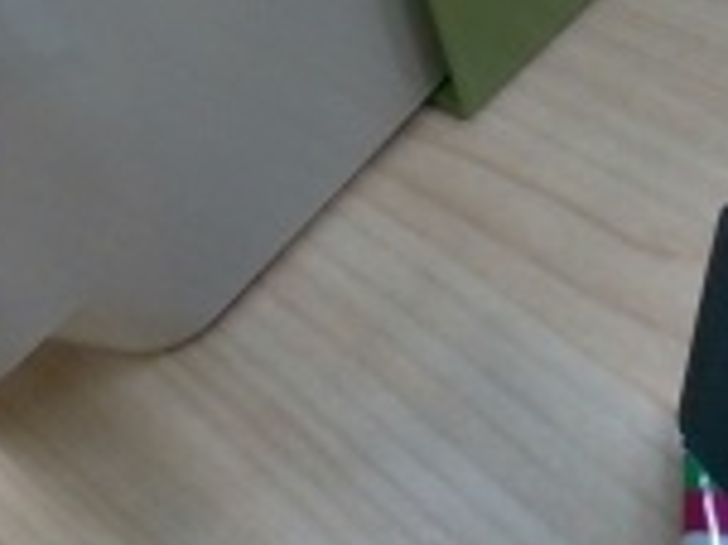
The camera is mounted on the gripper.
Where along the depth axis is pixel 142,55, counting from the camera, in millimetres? approx. 126 millimetres
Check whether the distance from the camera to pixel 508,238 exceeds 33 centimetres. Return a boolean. false
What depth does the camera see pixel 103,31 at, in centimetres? approx. 11.7 centimetres
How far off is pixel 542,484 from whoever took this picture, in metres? approx. 0.174 metres
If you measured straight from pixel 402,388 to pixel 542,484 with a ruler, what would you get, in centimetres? approx. 2.7 centimetres
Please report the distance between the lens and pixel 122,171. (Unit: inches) approx. 5.4 inches
